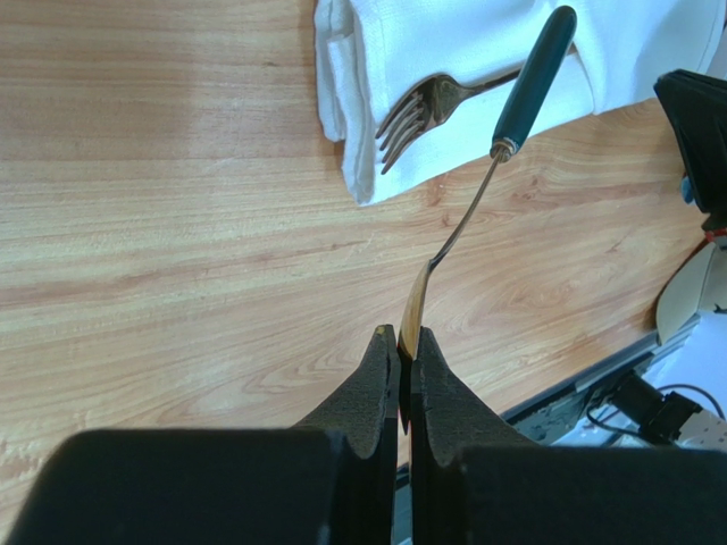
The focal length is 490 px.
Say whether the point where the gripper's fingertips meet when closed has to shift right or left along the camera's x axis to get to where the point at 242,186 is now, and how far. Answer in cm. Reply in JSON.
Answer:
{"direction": "left", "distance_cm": 6.1}

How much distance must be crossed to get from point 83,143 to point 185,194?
3.7 centimetres

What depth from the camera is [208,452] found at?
3.3 cm

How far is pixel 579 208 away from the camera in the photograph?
0.378m

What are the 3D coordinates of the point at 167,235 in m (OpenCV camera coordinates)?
(-0.075, -0.014, 0.197)

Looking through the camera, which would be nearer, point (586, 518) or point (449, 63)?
point (586, 518)

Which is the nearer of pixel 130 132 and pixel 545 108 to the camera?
pixel 130 132

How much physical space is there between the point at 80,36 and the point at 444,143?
144 mm

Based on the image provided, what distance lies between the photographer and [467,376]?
424 millimetres

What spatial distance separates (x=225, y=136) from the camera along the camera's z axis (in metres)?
0.188

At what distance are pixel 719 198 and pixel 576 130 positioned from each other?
0.319 ft

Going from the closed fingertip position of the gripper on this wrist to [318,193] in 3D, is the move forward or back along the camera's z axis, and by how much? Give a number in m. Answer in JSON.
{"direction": "forward", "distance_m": 0.078}

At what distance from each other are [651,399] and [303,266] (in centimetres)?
67.4

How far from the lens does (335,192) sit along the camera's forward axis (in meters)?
0.232

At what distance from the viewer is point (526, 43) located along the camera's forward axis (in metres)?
0.224

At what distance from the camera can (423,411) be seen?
8.4cm

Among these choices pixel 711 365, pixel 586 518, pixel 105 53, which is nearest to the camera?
pixel 586 518

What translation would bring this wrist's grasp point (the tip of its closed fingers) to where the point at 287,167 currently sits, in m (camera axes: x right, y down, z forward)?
(-0.044, -0.064, 0.062)

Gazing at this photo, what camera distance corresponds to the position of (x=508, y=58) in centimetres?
22.2

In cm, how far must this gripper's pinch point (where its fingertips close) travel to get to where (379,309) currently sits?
15.2

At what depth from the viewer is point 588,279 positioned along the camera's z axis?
0.468m

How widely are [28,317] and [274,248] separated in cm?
9.4

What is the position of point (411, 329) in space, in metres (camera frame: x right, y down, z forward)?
(0.013, 0.016, 0.132)

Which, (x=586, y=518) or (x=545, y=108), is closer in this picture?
(x=586, y=518)

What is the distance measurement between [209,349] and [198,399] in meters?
0.032

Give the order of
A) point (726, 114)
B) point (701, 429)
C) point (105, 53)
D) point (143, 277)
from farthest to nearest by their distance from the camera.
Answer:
1. point (701, 429)
2. point (726, 114)
3. point (143, 277)
4. point (105, 53)

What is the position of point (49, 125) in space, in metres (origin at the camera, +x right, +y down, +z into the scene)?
(-0.094, -0.044, 0.157)
